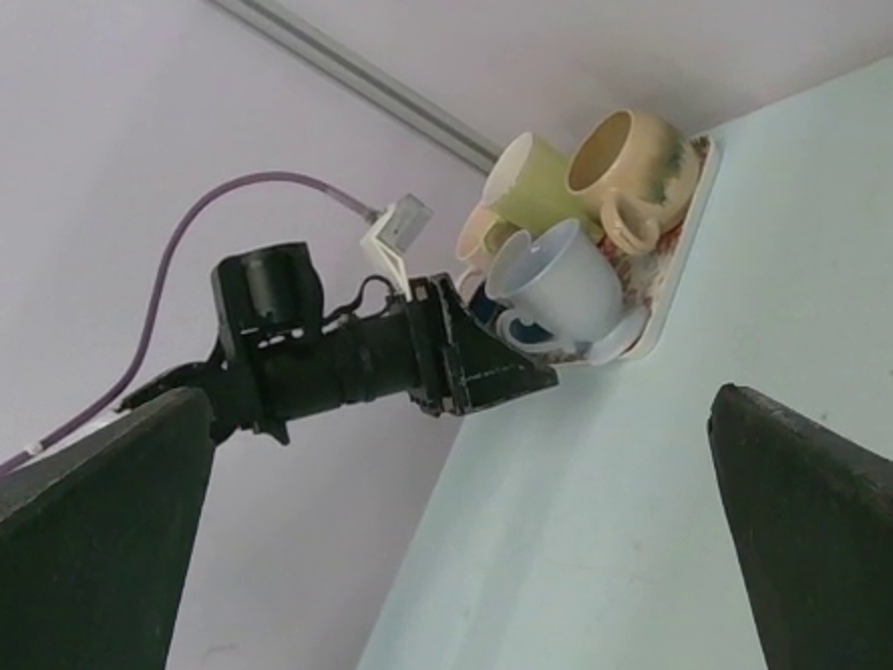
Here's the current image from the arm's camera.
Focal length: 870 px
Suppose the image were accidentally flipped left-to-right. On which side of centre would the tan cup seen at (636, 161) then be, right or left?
left
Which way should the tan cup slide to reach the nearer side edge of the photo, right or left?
right
